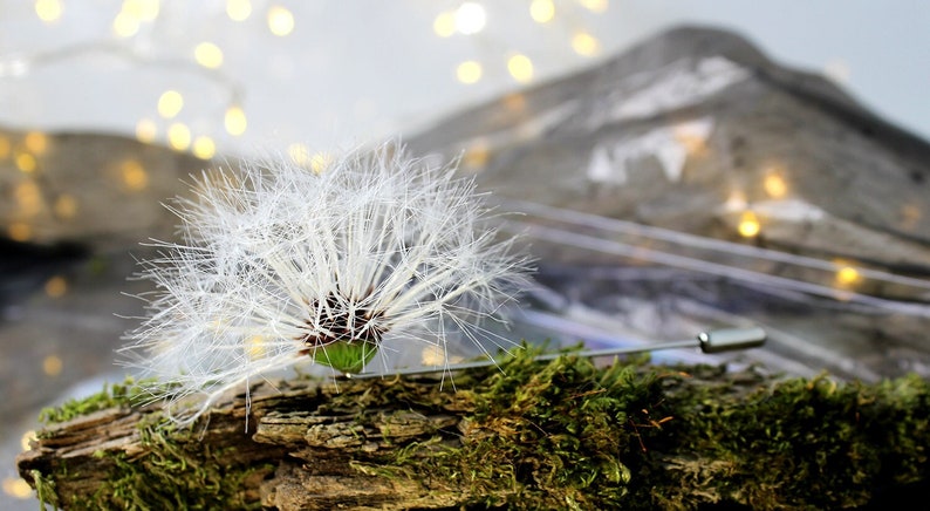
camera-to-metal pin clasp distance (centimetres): 13.4
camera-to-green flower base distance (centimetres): 12.2
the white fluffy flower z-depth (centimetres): 12.3
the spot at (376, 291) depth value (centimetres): 12.4
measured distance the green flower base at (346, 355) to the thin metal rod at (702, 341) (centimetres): 5.7
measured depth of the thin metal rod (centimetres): 13.3
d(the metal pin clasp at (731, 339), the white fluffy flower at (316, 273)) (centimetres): 6.8
